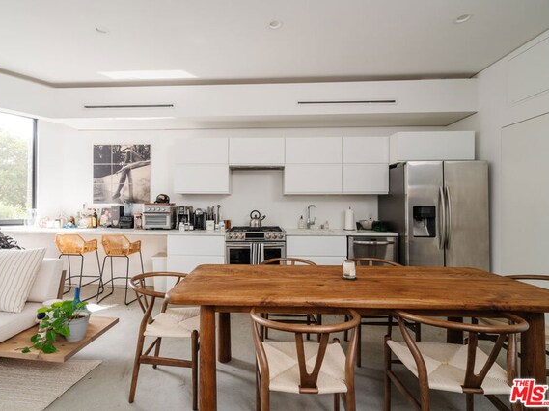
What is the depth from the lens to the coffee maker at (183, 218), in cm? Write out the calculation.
Opposite edges: (179, 205), (179, 229)
Actual size parallel to the image plane: about 34.9 cm
Size in the image = 229 - 205 = 24 px
Focal length: about 280 px
Distance = focal length * actual size / size in the image = 280 * 34.9 / 24 = 407.2 cm
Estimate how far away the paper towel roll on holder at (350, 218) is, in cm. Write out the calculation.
Opposite edges: (349, 207), (350, 230)
Actual size parallel to the image plane: about 34.3 cm
Size in the image = sqrt((350 - 349)^2 + (230 - 207)^2) = 23 px
Distance = focal length * actual size / size in the image = 280 * 34.3 / 23 = 417.6 cm
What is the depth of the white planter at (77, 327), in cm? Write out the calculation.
Opposite edges: (80, 315), (74, 342)
Actual size parallel to the image plane: about 21.0 cm
Size in the image = sqrt((80 - 74)^2 + (342 - 315)^2) = 28 px
Distance = focal length * actual size / size in the image = 280 * 21.0 / 28 = 210.0 cm
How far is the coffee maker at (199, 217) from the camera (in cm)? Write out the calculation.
Opposite edges: (200, 208), (200, 230)
Actual size parallel to the image plane: about 32.6 cm
Size in the image = 230 - 208 = 22 px
Distance = focal length * actual size / size in the image = 280 * 32.6 / 22 = 414.9 cm
